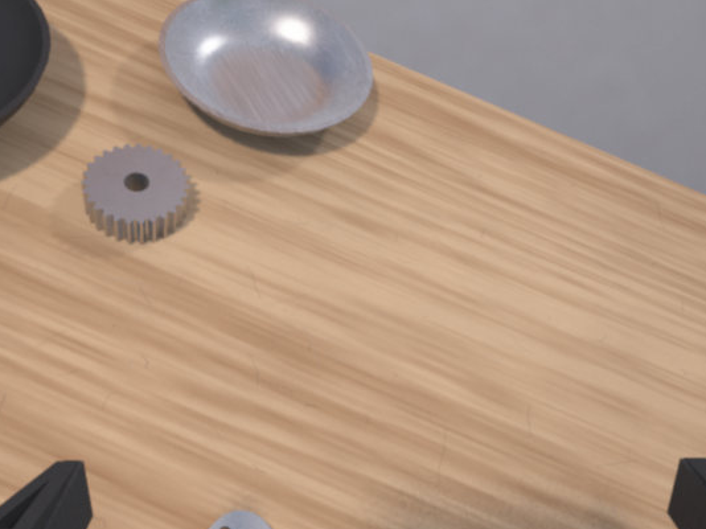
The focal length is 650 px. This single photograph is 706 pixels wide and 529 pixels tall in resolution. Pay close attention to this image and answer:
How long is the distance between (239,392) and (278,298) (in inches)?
1.69

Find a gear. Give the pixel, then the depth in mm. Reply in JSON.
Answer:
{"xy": [135, 208], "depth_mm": 251}

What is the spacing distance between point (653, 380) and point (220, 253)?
0.192 m

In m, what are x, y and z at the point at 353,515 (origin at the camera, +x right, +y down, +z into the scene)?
(0.000, 0.085, 0.220)

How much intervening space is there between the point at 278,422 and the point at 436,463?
6.0 cm

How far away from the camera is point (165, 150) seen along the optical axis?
28.8cm

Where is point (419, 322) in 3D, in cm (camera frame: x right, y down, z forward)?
(2.7, 2.4, 27.0)

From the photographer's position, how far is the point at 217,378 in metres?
0.235

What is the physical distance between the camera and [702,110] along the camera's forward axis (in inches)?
27.89

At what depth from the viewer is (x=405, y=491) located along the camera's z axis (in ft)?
0.752

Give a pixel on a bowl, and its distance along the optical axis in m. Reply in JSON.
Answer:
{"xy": [265, 61], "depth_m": 0.330}

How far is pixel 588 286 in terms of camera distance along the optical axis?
30.4 centimetres

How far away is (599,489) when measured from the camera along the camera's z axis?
24.8cm

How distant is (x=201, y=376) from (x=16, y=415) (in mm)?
61

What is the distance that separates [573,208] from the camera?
33.1 cm

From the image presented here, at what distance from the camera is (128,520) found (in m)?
0.202
